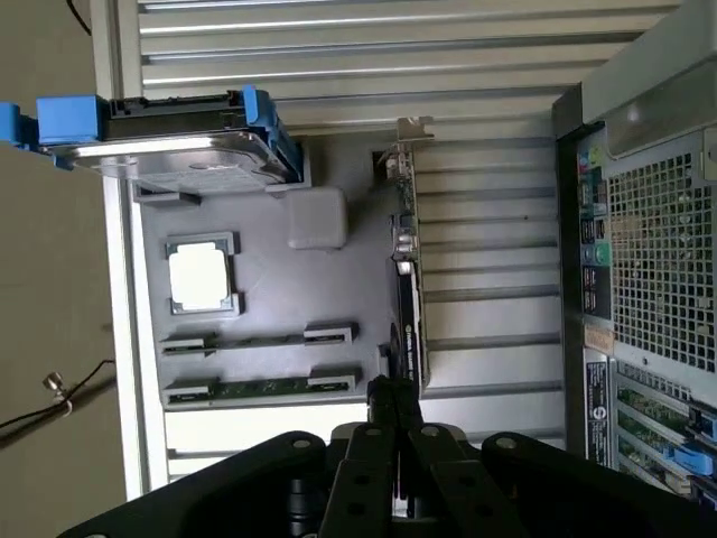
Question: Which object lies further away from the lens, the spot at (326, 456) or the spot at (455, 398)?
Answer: The spot at (455, 398) is deeper.

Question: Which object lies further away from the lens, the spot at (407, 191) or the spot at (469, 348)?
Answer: The spot at (469, 348) is deeper.

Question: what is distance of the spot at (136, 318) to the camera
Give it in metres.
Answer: About 0.361 m from the camera.

